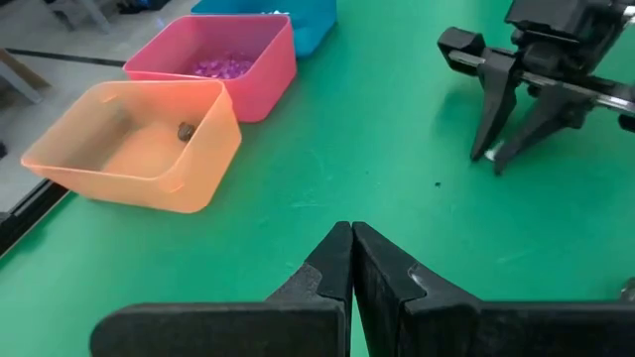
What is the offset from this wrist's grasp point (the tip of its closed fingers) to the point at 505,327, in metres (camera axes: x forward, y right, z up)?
(-0.074, 0.010, 0.002)

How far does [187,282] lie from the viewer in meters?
0.279

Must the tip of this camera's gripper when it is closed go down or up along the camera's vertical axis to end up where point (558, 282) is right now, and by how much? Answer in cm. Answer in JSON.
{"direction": "down", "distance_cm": 5.4}

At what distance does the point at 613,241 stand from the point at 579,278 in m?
0.044

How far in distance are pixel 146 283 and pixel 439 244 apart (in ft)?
0.841

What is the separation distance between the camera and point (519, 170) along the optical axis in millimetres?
289

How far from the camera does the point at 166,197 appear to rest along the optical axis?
30.6 cm

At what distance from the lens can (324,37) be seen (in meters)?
0.512

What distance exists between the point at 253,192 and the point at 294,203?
49 mm

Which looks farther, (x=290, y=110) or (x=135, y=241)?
(x=290, y=110)

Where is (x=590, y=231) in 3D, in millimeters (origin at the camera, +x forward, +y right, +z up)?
(243, 206, -40)

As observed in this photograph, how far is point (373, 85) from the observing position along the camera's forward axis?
406 mm

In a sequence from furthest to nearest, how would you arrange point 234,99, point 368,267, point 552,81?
point 234,99 > point 552,81 > point 368,267

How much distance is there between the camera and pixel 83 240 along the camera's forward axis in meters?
0.333

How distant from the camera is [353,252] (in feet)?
0.283

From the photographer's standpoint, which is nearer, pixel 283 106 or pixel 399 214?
pixel 399 214

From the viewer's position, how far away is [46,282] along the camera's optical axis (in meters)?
0.306

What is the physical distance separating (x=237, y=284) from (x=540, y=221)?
0.252 m

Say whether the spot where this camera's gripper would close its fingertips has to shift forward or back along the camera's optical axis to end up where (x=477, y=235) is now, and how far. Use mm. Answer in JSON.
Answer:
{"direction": "forward", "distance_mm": 146}

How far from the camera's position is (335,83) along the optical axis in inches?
16.68

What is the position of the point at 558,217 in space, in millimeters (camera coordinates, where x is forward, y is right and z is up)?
(255, 190, -31)

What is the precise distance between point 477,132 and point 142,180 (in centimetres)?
30.4

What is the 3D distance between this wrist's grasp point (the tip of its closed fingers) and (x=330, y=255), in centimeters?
3.1

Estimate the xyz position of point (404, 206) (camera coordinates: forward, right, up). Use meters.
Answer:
(0.285, 0.074, -0.025)

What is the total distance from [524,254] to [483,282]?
0.132ft

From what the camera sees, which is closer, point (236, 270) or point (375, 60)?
point (236, 270)

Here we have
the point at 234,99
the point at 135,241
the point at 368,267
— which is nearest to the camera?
the point at 368,267
